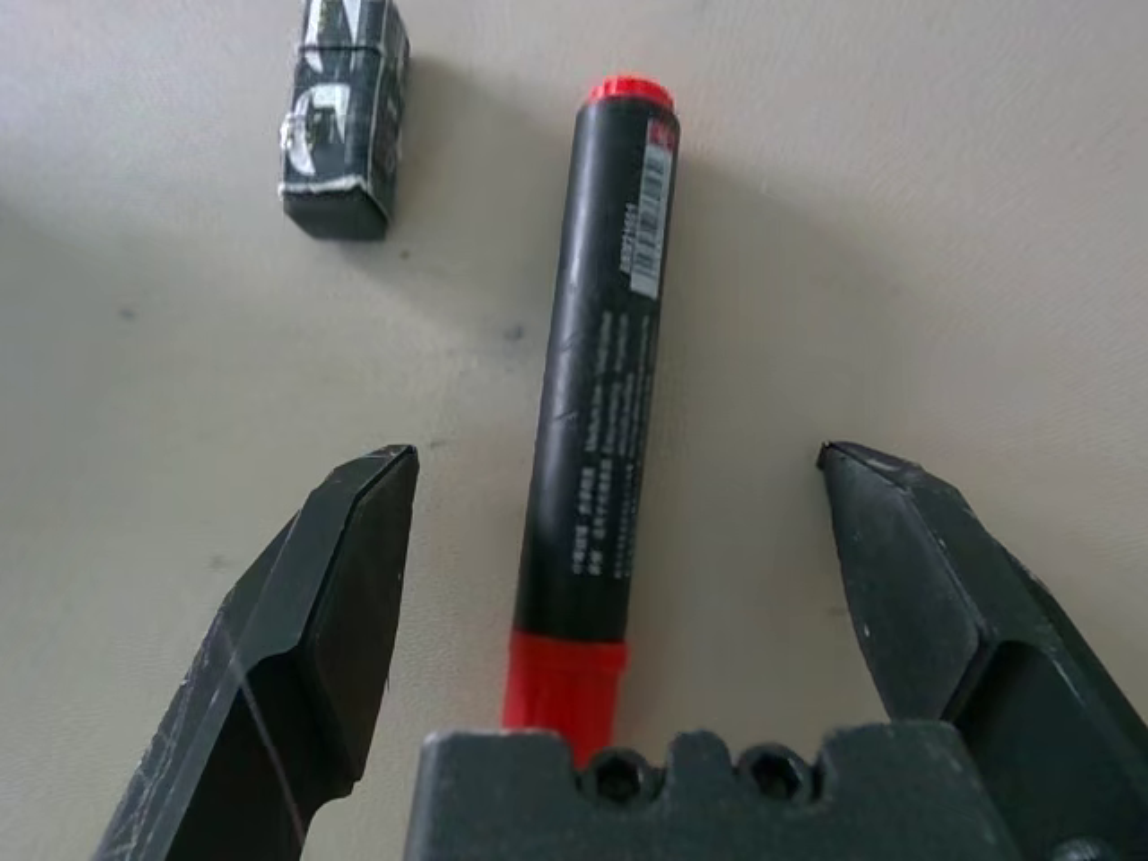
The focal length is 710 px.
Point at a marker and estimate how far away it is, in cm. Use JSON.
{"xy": [603, 361], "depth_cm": 10.5}
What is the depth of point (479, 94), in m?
0.12
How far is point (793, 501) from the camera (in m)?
0.12
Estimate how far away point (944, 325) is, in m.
0.12
